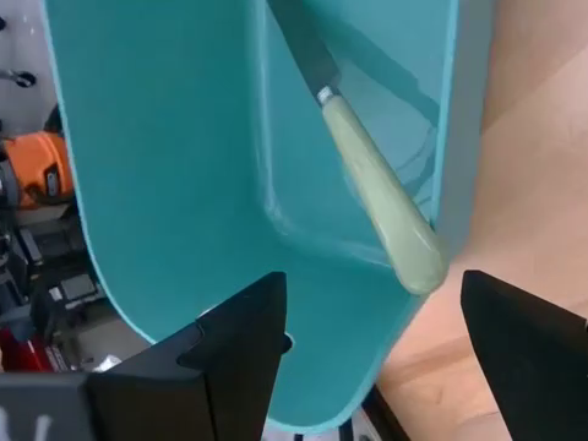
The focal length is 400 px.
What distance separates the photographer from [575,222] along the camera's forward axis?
0.161 m

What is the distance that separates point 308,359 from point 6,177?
268.4cm

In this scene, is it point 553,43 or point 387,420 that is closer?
point 553,43

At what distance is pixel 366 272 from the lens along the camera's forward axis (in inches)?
9.08

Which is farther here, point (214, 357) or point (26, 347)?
point (26, 347)

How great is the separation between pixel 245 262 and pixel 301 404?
124 mm

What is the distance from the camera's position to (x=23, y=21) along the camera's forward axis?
2614mm

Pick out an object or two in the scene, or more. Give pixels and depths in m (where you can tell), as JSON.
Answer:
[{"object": "teal bin", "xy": [185, 159], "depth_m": 0.249}, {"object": "pale green-handled knife", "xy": [382, 201]}]

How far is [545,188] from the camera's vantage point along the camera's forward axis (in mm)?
166

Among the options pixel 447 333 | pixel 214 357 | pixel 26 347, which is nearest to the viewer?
pixel 214 357

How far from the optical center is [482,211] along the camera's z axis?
18.7cm

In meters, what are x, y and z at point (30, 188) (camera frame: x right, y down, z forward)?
(-1.447, -0.178, 2.338)

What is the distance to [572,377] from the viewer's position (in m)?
0.060

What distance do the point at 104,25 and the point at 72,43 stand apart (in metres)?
0.018

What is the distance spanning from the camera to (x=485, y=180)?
183mm

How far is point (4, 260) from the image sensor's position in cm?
278.7

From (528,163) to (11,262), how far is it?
2.907 m

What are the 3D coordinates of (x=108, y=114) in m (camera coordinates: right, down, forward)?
(-0.096, -0.055, 0.218)
